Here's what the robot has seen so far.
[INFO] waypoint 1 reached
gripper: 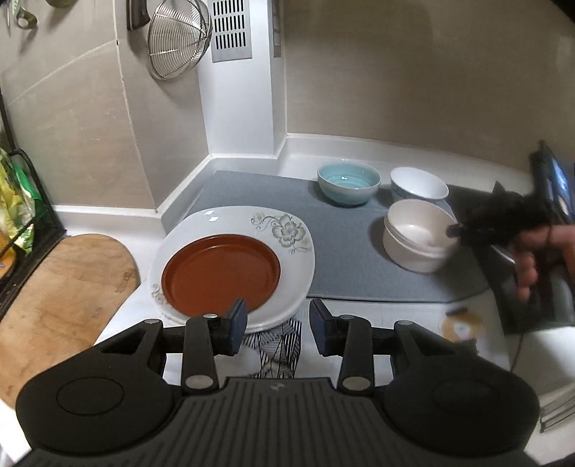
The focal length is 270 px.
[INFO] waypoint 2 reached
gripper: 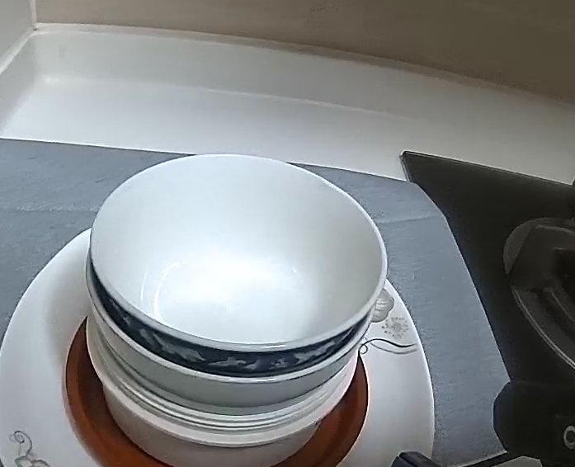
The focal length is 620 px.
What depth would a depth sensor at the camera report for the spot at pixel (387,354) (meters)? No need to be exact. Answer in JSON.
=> {"result_m": 0.32}
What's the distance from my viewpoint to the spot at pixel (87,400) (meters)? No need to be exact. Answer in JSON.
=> {"result_m": 0.27}
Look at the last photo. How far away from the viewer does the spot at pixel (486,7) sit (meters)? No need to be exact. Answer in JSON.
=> {"result_m": 0.58}
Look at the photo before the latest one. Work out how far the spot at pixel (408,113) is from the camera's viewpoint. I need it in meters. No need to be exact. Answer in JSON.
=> {"result_m": 0.56}
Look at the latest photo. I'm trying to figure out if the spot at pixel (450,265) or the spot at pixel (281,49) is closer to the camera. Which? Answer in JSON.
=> {"result": "spot at pixel (450,265)"}
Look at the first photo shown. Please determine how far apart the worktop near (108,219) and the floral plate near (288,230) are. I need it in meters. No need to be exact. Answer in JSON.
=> {"result_m": 0.33}
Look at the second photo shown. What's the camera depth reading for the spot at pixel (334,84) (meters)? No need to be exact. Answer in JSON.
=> {"result_m": 0.61}
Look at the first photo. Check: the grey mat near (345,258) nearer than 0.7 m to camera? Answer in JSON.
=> {"result": true}
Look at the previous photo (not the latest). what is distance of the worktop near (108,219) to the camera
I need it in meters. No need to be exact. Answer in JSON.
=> {"result_m": 0.42}
